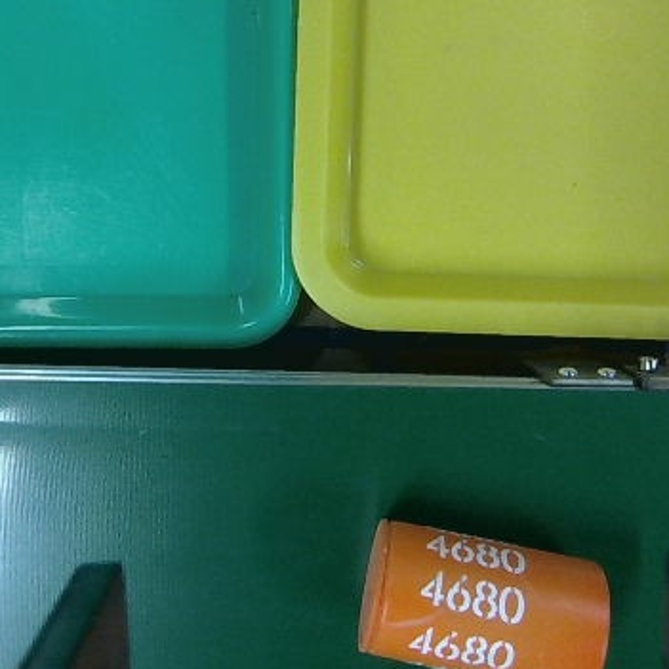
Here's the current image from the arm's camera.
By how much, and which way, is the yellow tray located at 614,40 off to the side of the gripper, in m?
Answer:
About 0.116 meters to the right.
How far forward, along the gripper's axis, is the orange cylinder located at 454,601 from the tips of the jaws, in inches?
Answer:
5.6 inches more.
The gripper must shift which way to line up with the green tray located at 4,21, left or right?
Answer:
I'd say left.
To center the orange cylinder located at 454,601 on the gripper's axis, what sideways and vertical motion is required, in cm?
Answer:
Shift 3.3 centimeters to the right and 7.8 centimeters down.
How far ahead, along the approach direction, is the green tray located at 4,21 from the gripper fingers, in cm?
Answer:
It's 25.2 centimeters.
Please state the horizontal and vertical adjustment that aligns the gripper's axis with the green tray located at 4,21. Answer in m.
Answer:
To line the gripper up with the green tray located at 4,21 in its own frame, it should move 0.155 meters to the left and 0.137 meters up.
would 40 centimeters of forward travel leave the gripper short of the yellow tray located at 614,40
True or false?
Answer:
false
